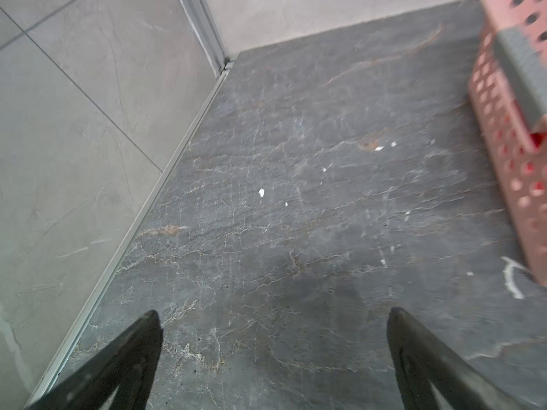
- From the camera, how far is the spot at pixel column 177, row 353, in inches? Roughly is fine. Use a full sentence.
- The distance between the lens and the spot at pixel column 177, row 353 is 8 in.
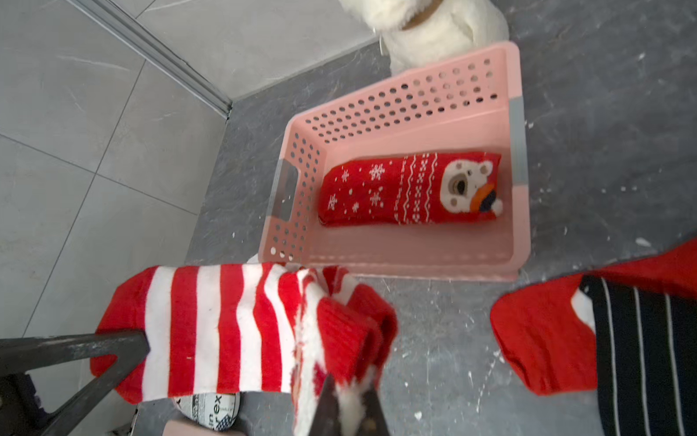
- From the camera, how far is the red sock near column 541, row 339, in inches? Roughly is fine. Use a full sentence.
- The distance between the lens and the red sock near column 541, row 339 is 10 in.
